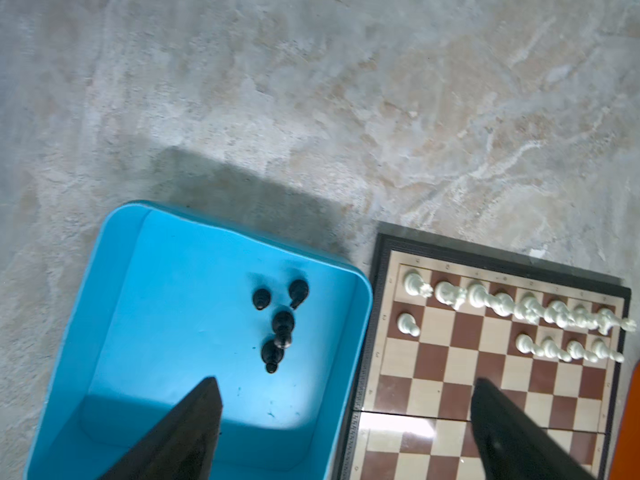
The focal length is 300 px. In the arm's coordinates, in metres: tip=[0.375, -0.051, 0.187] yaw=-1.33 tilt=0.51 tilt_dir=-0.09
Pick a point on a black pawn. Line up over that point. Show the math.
Black pawn: at (298, 290)
Spot straight below the gripper: (308, 288)
Gap right in the picture ~ -0.007 m
Gap up in the picture ~ -0.001 m
Picture right, in the arm's axes = (cos(yaw), sin(yaw)) = (cos(-1.33), sin(-1.33)) = (0.238, -0.971)
Picture up, in the arm's axes = (-sin(yaw), cos(yaw)) = (0.971, 0.238)
Move = gap right * picture right + gap up * picture up = -0.007 * (0.238, -0.971) + (-0.001) * (0.971, 0.238) = (-0.003, 0.007) m
New position = tip + move = (0.375, -0.051) + (-0.003, 0.007) = (0.372, -0.044) m
Distance to move = sqrt((-0.003)**2 + 0.007**2) = 0.008 m
Lined up before moving (within 0.02 m)? 0.008 < 0.02, so yes
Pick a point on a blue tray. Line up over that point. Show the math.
Blue tray: at (167, 325)
Spot straight below the gripper: (308, 288)
Gap right in the picture ~ -0.112 m
Gap up in the picture ~ -0.028 m
Picture right, in the arm's axes = (cos(yaw), sin(yaw)) = (cos(-1.33), sin(-1.33)) = (0.238, -0.971)
Picture up, in the arm's axes = (-sin(yaw), cos(yaw)) = (0.971, 0.238)
Move = gap right * picture right + gap up * picture up = -0.112 * (0.238, -0.971) + (-0.028) * (0.971, 0.238) = (-0.054, 0.102) m
New position = tip + move = (0.375, -0.051) + (-0.054, 0.102) = (0.321, 0.051) m
Distance to move = sqrt((-0.054)**2 + 0.102**2) = 0.115 m
Lined up before moving (within 0.02 m)? 0.115 >= 0.02, so no
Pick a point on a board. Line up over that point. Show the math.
Board: at (409, 438)
Spot straight below the gripper: (308, 288)
Gap right in the picture ~ 0.093 m
Gap up in the picture ~ -0.133 m
Picture right, in the arm's axes = (cos(yaw), sin(yaw)) = (cos(-1.33), sin(-1.33)) = (0.238, -0.971)
Picture up, in the arm's axes = (-sin(yaw), cos(yaw)) = (0.971, 0.238)
Move = gap right * picture right + gap up * picture up = 0.093 * (0.238, -0.971) + (-0.133) * (0.971, 0.238) = (-0.107, -0.122) m
New position = tip + move = (0.375, -0.051) + (-0.107, -0.122) = (0.268, -0.173) m
Distance to move = sqrt((-0.107)**2 + (-0.122)**2) = 0.162 m
Lined up before moving (within 0.02 m)? 0.162 >= 0.02, so no
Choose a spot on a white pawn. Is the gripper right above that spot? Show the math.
White pawn: at (406, 324)
Spot straight below the gripper: (308, 288)
Gap right in the picture ~ 0.085 m
Gap up in the picture ~ -0.032 m
Picture right, in the arm's axes = (cos(yaw), sin(yaw)) = (cos(-1.33), sin(-1.33)) = (0.238, -0.971)
Picture up, in the arm's axes = (-sin(yaw), cos(yaw)) = (0.971, 0.238)
Move = gap right * picture right + gap up * picture up = 0.085 * (0.238, -0.971) + (-0.032) * (0.971, 0.238) = (-0.011, -0.090) m
New position = tip + move = (0.375, -0.051) + (-0.011, -0.090) = (0.364, -0.141) m
Distance to move = sqrt((-0.011)**2 + (-0.090)**2) = 0.091 m
Lined up (within 0.02 m)? 0.091 >= 0.02, so no
